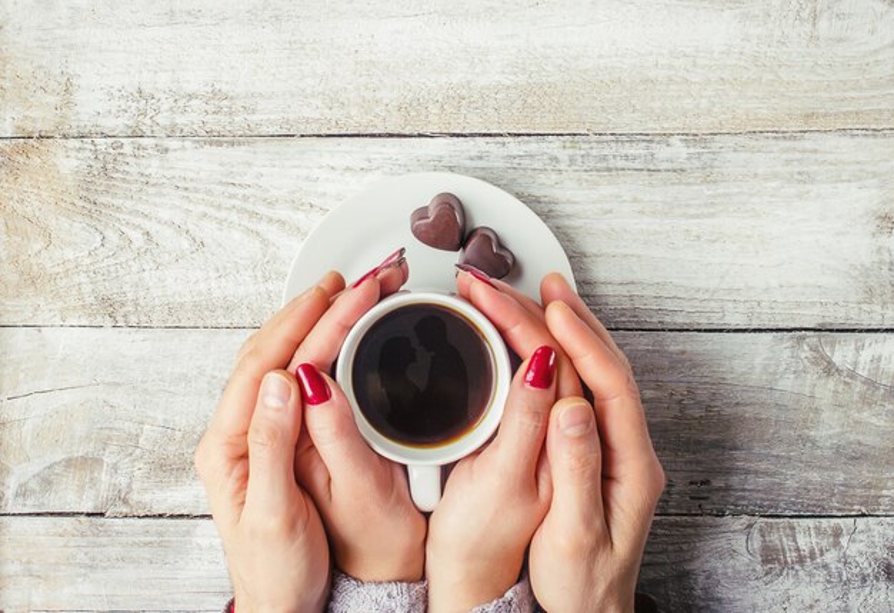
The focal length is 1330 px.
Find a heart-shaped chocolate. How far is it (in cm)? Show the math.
Location: (440, 223)
Opposite edges: (427, 245), (456, 197)
Span in the image = √((456 − 427)² + (245 − 197)²) = 56 px
Actual span ≈ 2.7 cm
Distance from the camera = focal length × actual span / span in the image = 1330 × 2.7 / 56 = 64.1 cm
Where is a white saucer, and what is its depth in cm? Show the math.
Location: (429, 265)
Opposite edges: (300, 247), (551, 233)
Span in the image = √((551 − 300)² + (247 − 233)²) = 251 px
Actual span ≈ 12.8 cm
Distance from the camera = focal length × actual span / span in the image = 1330 × 12.8 / 251 = 67.8 cm
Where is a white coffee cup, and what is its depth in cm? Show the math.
Location: (456, 446)
Opposite edges: (427, 292), (433, 509)
Span in the image = √((433 − 427)² + (509 − 292)²) = 217 px
Actual span ≈ 10.2 cm
Distance from the camera = focal length × actual span / span in the image = 1330 × 10.2 / 217 = 62.5 cm
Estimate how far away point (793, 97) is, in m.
0.72
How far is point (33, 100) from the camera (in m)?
0.74
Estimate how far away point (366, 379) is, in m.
0.63
